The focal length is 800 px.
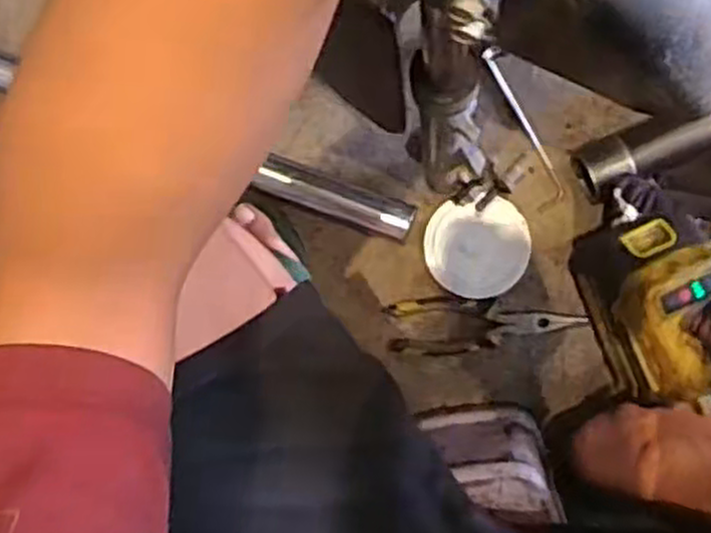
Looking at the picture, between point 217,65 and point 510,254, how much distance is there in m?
0.606

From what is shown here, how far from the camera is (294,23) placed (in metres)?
0.198

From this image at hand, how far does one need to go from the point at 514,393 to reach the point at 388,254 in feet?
0.606

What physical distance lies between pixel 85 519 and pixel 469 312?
1.875 feet

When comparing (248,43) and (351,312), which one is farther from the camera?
(351,312)

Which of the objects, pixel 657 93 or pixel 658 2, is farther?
pixel 657 93

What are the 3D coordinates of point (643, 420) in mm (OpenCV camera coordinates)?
(247, 132, 681)

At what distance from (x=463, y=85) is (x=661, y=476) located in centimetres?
37.6

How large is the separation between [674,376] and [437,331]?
344mm

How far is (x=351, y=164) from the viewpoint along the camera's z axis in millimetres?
793

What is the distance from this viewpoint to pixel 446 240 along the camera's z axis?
778 millimetres

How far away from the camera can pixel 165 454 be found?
0.901ft

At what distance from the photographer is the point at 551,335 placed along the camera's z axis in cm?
77.8

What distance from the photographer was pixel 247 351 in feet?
1.337

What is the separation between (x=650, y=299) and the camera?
45.7 cm

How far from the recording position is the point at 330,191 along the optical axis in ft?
2.508

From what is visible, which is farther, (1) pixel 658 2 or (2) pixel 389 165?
(2) pixel 389 165

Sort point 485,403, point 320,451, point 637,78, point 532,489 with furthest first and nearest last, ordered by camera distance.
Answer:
point 485,403, point 532,489, point 320,451, point 637,78

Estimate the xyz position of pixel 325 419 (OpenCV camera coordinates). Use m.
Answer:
(-0.018, 0.091, 0.475)

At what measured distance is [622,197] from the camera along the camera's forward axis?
0.703 meters

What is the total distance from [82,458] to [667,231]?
37.3 centimetres

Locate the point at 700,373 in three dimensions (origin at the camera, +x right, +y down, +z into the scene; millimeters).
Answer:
(197, 61, 453)

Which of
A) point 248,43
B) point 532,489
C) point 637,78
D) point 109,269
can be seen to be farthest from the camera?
point 532,489
